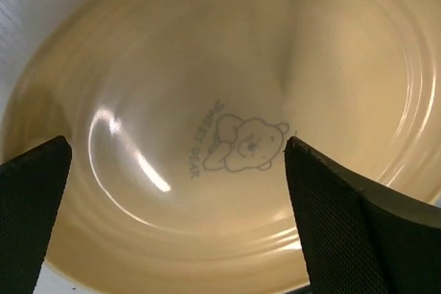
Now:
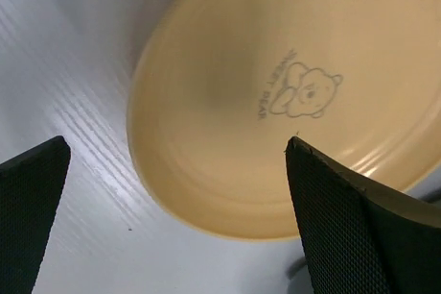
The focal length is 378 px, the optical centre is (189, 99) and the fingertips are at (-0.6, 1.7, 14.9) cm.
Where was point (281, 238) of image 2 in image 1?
out of view
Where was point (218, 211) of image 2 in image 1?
[157, 275]
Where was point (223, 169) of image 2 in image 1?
[161, 229]
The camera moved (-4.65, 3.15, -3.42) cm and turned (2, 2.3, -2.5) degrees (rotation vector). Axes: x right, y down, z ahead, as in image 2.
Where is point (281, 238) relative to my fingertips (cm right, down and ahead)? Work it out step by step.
In image 1: out of view, so can't triangulate
Depth: about 24.3 cm
Right of the camera = (x - centre x) * depth / focal length = (281 - 189) * 24.3 / 378 = 5.9 cm
Down from the camera = (y - centre y) * depth / focal length = (238 - 99) * 24.3 / 378 = 8.9 cm
Offset = (right, down, depth) - fingertips = (5.9, 8.9, 24.3) - (-0.6, 1.7, 14.9) = (6.5, 7.2, 9.4) cm
Is that point where the fingertips would close? no
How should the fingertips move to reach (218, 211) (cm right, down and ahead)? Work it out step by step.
In image 1: (157, 275)
Lens distortion: small
Corrected for the turn = (157, 275) rotated by (-2, -2.3, 2.5) degrees = (133, 290)
Disparity in x = 133 - 218 = -85 px
Pixels from centre = 133 - 189 = -56 px
Depth = (focal length * move right - pixels from centre * move ahead) / disparity = (378 * (-4.65) - (-56) * (-3.42)) / (-85) = (-1757.7 - 191.52) / (-85) = -1949.22 / (-85) = 22.9 cm
Right of the camera = (x - centre x) * depth / focal length = (218 - 189) * 22.9 / 378 = 1.8 cm
Down from the camera = (y - centre y) * depth / focal length = (211 - 99) * 22.9 / 378 = 6.8 cm
Offset = (right, down, depth) - fingertips = (1.8, 6.8, 22.9) - (-0.6, 1.7, 14.9) = (2.4, 5.1, 8.0) cm
Is that point where the fingertips would close? no
